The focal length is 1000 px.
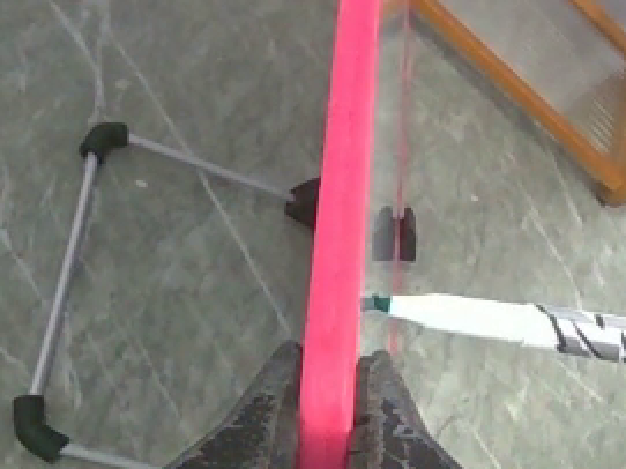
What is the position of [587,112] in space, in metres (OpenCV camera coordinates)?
(0.196, -0.087, 0.697)

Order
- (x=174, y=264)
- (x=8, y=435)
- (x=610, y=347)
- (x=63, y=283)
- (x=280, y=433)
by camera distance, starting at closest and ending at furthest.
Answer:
(x=280, y=433)
(x=610, y=347)
(x=8, y=435)
(x=63, y=283)
(x=174, y=264)

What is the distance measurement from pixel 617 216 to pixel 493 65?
14.0 centimetres

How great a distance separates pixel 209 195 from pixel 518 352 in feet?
0.650

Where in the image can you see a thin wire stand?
(65, 273)

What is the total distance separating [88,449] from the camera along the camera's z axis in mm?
373

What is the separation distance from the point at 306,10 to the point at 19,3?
181 mm

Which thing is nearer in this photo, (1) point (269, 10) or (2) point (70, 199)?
(2) point (70, 199)

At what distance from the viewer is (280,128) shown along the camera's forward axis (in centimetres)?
52.0

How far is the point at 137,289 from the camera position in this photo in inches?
16.57

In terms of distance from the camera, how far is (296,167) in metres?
0.514

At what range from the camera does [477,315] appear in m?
0.211

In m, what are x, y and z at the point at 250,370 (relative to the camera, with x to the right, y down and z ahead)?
(-0.026, 0.059, 0.435)

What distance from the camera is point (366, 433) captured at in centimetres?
10.8

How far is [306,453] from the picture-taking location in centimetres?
10.6

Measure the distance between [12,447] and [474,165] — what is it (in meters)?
0.346

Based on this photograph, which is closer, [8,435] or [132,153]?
[8,435]

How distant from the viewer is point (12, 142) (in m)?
0.420
